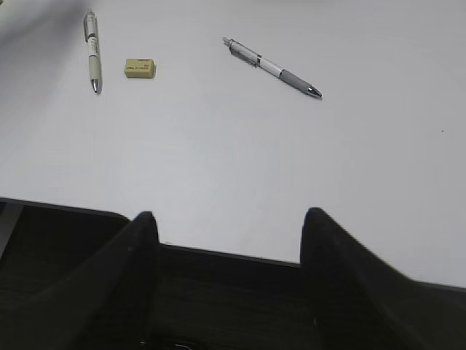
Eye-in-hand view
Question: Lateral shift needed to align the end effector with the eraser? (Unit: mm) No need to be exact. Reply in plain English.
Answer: Roughly 103 millimetres left for the eraser.

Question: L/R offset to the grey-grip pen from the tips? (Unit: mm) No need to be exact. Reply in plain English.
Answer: Best guess: 56 millimetres right.

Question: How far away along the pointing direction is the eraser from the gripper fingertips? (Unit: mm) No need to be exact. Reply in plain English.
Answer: Roughly 339 millimetres ahead of the tips.

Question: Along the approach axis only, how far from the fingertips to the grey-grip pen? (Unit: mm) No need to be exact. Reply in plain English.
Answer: About 326 millimetres, forward only.

